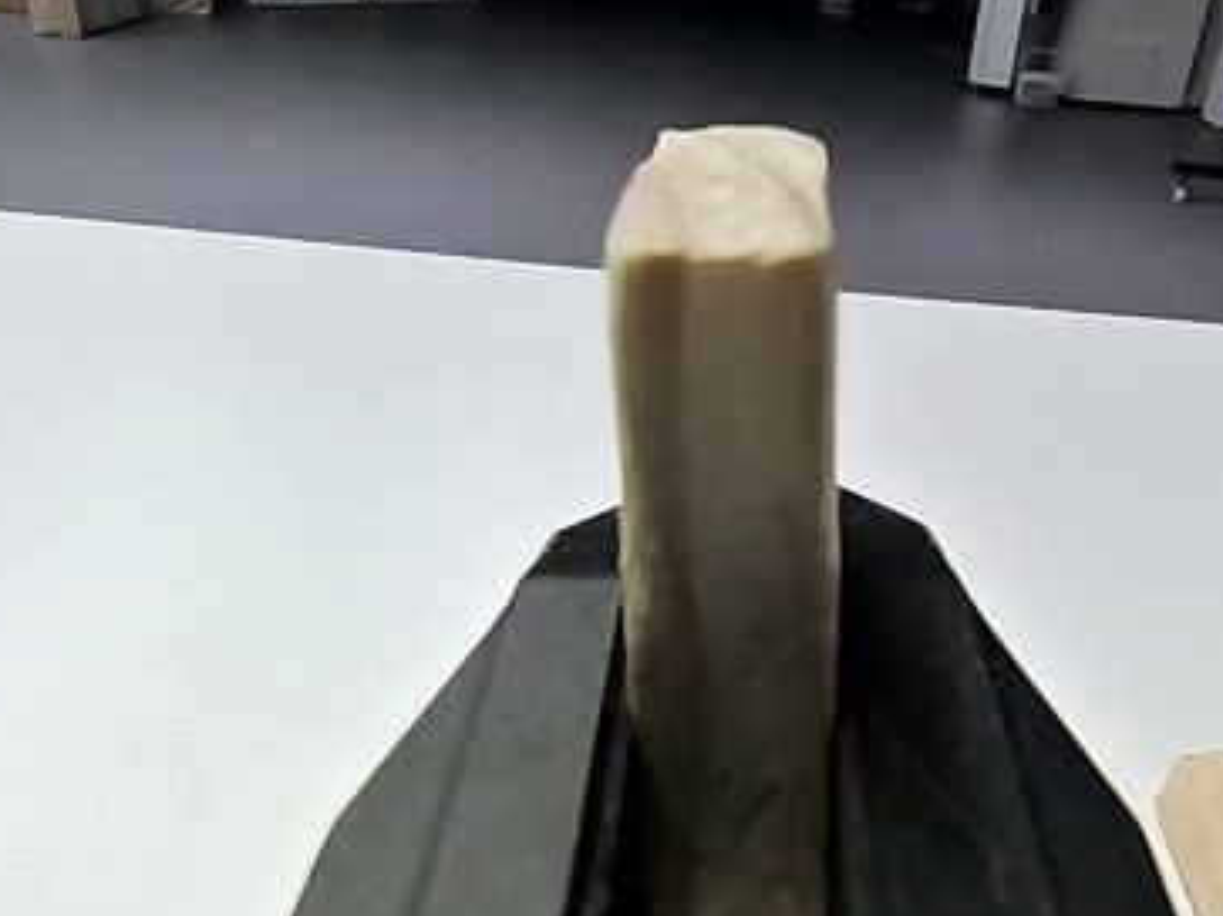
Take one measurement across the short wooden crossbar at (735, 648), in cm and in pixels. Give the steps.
True size ≈ 1.3 cm
Edge pixels: (626, 650), (838, 647)
Size in the image = √((838 - 626)² + (650 - 647)²) = 212 px
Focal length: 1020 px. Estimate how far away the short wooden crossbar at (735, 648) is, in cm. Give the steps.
Depth = focal length × true size / size in the image = 1020 × 1.3 / 212 = 6.3 cm
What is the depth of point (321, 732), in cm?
18.4
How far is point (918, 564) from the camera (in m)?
0.08
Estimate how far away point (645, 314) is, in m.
0.06
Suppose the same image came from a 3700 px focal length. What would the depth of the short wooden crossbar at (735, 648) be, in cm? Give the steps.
Depth = focal length × true size / size in the image = 3700 × 1.3 / 212 = 22.7 cm
